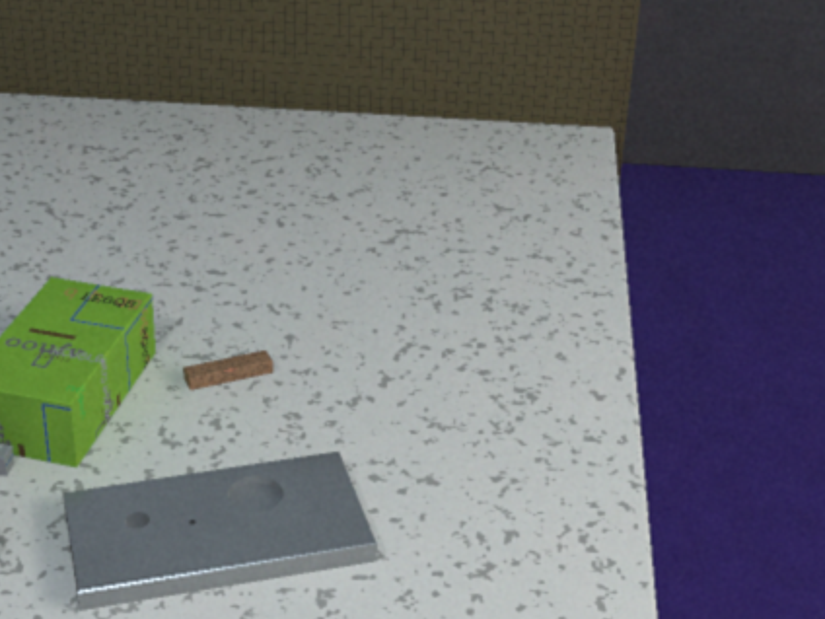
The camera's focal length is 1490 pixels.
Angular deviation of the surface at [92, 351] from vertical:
89 degrees
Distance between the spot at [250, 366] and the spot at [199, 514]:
146 mm
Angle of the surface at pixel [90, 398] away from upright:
1 degree
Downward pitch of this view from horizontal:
33 degrees
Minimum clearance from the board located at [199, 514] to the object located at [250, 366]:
94 mm
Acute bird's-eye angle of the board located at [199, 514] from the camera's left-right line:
17 degrees
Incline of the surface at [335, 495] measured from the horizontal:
0 degrees
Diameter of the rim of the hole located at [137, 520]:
13 mm
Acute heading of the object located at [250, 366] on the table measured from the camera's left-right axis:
24 degrees
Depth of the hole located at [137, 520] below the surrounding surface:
6 mm
